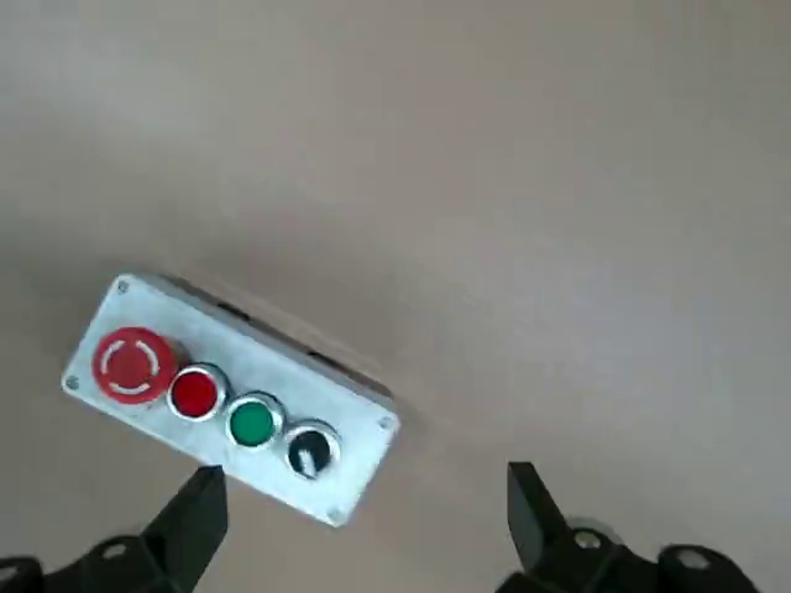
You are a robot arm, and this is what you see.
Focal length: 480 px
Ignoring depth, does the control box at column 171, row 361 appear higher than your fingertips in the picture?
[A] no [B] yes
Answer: [B]
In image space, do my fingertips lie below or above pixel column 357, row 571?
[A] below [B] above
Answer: [B]
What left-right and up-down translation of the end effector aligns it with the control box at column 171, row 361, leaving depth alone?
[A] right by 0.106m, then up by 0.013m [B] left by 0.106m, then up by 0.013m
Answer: [B]
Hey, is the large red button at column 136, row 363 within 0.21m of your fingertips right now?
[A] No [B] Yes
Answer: [B]
